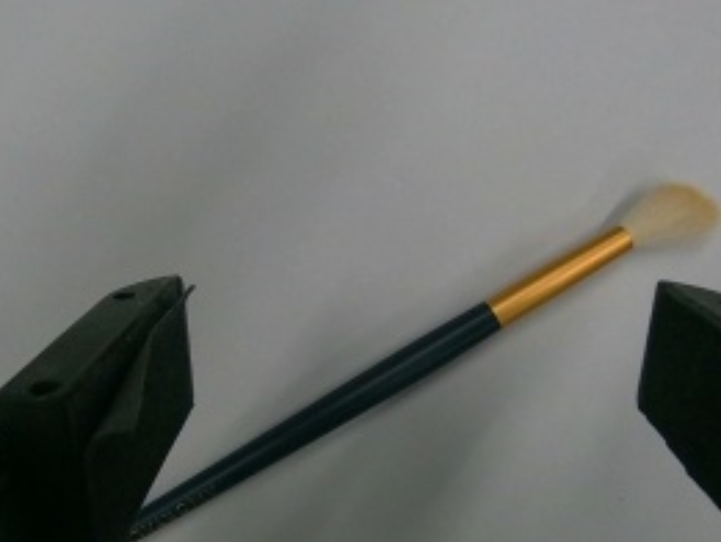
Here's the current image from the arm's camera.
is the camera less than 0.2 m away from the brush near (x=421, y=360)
yes

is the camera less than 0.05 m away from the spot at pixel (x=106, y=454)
no

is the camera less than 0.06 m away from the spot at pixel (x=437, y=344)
no

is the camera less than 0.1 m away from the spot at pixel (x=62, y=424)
yes

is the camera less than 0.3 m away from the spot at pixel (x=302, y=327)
yes

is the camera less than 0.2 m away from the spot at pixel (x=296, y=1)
yes

